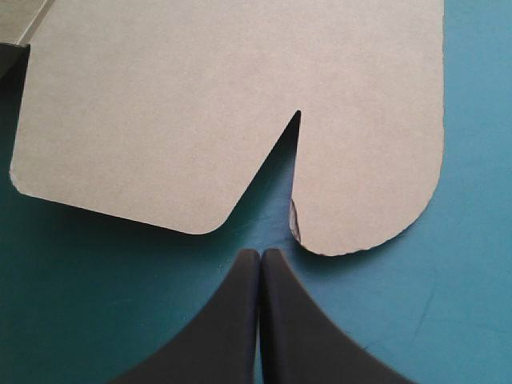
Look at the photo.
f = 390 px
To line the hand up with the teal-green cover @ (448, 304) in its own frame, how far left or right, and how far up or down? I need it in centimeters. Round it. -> right: 11cm and down: 7cm
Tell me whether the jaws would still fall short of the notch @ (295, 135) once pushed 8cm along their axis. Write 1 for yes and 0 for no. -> 1
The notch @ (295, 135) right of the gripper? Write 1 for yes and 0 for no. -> 1
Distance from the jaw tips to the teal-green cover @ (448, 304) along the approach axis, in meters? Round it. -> around 0.08m
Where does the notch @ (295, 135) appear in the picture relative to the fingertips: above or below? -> above
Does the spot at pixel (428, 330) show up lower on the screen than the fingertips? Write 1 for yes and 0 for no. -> 1
